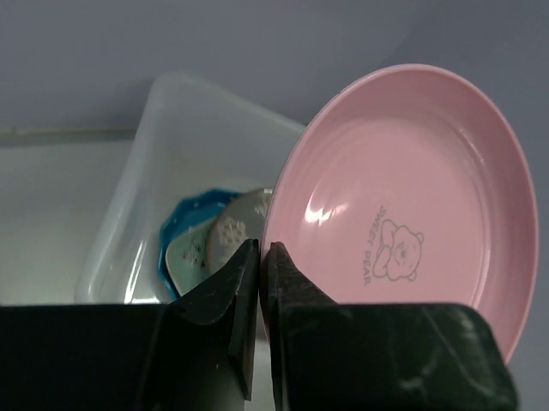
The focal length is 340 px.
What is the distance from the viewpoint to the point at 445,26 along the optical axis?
1.618 feet

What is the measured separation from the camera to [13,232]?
350 millimetres

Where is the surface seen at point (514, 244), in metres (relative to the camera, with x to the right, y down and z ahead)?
(0.156, 0.022, 0.218)

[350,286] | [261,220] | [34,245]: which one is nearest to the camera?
[350,286]

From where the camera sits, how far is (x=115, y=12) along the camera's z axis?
321mm

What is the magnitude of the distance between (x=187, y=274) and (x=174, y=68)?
0.825 ft

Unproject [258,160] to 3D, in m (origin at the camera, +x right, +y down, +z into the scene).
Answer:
(-0.027, -0.072, 0.487)

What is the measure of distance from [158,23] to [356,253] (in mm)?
323

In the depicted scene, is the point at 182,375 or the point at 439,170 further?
the point at 439,170

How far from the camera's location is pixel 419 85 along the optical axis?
0.17 metres

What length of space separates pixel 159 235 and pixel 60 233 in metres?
0.10

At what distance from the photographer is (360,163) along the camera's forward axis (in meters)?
0.18

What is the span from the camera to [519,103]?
0.44m

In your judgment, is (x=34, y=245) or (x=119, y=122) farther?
(x=119, y=122)

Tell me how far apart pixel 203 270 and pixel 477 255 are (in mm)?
275

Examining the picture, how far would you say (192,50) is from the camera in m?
0.40

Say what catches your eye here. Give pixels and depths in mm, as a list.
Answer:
- bin [172,112]: 395 mm
- scalloped blue plate [182,224]: 413 mm

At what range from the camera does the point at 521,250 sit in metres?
0.22
